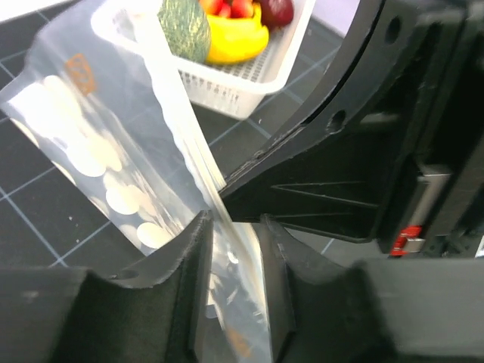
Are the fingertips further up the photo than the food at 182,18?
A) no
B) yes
A
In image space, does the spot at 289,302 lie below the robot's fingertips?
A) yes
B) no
A
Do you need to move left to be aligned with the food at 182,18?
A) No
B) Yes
B
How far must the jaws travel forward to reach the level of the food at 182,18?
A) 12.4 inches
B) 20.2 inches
A
